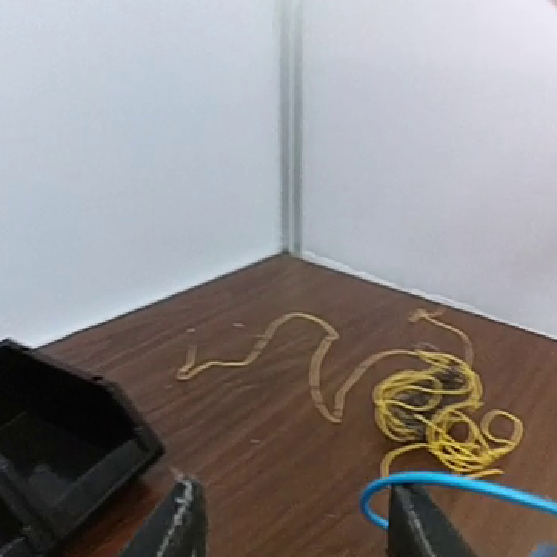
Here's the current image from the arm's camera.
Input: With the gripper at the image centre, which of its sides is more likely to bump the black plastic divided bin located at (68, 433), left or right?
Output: left
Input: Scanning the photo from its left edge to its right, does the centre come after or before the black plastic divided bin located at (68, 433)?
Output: after
